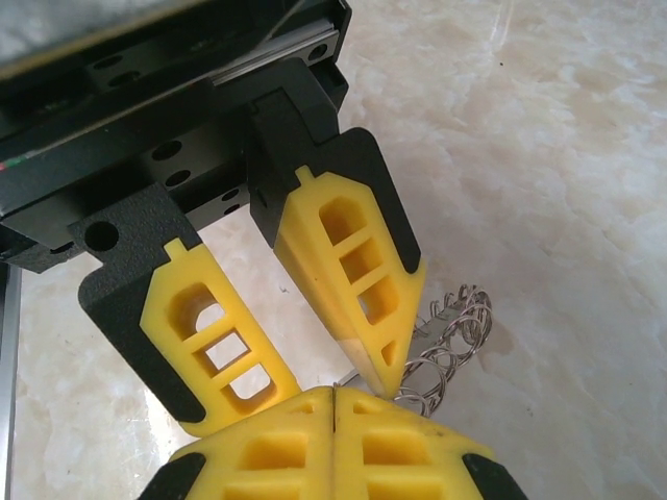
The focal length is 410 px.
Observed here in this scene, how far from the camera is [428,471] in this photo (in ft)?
0.198

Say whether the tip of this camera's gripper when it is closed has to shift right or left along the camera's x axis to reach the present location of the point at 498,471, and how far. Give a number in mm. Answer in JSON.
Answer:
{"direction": "right", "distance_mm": 24}

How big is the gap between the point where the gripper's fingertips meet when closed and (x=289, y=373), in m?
0.014

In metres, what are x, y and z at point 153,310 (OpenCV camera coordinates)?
(-0.038, 0.012, 0.086)

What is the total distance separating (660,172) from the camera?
30.2cm

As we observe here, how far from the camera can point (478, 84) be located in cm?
37.6

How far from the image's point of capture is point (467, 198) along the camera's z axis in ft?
0.998

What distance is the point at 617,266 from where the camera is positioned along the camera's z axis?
26.4cm

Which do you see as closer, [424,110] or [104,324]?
[104,324]

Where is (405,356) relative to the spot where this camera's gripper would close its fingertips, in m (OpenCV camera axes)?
(0.019, -0.007, 0.019)

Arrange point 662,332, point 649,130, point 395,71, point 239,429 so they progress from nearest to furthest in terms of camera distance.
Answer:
point 239,429 → point 662,332 → point 649,130 → point 395,71

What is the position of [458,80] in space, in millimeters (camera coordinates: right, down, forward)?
(117, -163, 383)

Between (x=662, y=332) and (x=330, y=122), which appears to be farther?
(x=662, y=332)

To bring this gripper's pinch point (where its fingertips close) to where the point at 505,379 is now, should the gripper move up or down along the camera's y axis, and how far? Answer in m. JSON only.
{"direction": "down", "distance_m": 0.036}

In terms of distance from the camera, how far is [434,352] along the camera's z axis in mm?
240

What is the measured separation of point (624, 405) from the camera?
21.8cm

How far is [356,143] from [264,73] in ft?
0.089

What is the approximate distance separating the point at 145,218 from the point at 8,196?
0.024 meters

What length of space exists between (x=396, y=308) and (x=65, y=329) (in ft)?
0.843

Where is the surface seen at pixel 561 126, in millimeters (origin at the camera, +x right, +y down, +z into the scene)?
(189, -106, 338)

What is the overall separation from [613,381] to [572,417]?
0.033 metres

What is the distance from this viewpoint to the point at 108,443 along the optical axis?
0.229m

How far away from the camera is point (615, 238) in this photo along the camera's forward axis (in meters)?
0.275

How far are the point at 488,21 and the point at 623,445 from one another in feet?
1.360

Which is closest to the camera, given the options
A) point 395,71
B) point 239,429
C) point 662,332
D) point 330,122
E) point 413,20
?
point 239,429

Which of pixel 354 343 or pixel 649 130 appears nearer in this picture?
pixel 354 343
